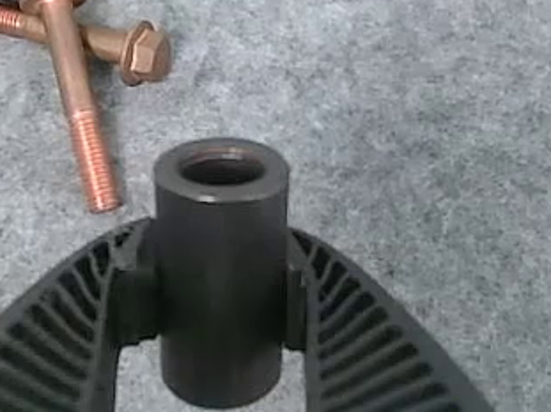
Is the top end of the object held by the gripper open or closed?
The top end is open, showing a round hole.
width of the upright black sleeve near (x=220, y=260)?
around 0.8 in
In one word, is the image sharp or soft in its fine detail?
Soft
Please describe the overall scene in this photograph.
A gripper with two dark, ribbed fingers holds a black hollow cylinder upright. At the upper left, copper-coloured bolts lie crossed over one another on a mottled grey surface. The rest of the surface in view is empty.
Check the length of the upright black sleeve near (x=220, y=260).
around 1.7 in
